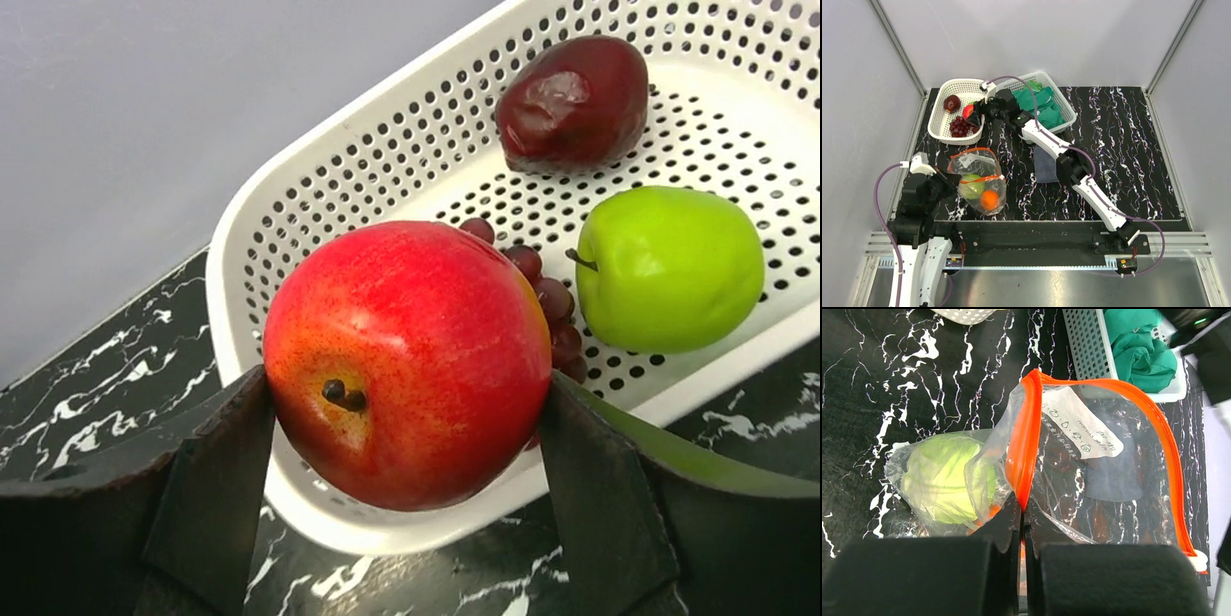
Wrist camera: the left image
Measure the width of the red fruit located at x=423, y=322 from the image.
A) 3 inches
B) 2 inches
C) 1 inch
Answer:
A)
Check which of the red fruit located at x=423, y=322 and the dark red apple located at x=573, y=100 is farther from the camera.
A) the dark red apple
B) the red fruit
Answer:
A)
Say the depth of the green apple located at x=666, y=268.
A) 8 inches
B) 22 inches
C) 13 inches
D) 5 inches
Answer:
A)
